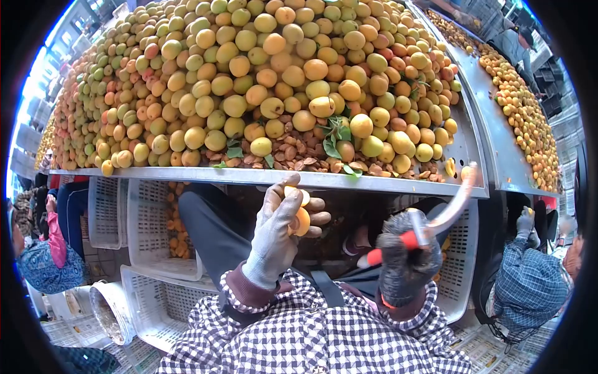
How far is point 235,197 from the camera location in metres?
0.800

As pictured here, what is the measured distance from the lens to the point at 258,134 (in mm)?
353

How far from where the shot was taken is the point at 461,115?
1.323ft

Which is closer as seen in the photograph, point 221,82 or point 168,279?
point 221,82

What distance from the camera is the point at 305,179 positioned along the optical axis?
33.7 centimetres

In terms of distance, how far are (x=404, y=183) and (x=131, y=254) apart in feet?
2.923

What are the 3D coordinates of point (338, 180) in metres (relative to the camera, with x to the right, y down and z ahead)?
(0.072, -0.017, 0.336)

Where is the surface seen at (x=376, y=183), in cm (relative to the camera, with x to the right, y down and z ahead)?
(14.5, -1.1, 33.4)

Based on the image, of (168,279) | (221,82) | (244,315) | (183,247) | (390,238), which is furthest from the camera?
(183,247)

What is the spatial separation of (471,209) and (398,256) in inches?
28.24

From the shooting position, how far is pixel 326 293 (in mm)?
302

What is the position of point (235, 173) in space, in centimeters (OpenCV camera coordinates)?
(-11.5, -3.0, 33.9)

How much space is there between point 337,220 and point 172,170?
2.009 ft

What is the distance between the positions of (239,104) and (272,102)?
0.063 meters

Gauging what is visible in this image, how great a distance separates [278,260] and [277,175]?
15.5 centimetres

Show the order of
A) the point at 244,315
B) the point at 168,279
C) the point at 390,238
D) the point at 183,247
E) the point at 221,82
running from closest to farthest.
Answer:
1. the point at 390,238
2. the point at 244,315
3. the point at 221,82
4. the point at 168,279
5. the point at 183,247

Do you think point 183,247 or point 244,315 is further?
point 183,247

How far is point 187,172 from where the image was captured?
0.341 meters

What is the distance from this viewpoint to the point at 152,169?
0.346 m

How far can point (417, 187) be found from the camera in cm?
33.0

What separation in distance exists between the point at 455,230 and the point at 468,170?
40.8cm

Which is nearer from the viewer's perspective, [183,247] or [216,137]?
[216,137]

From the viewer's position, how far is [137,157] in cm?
33.7
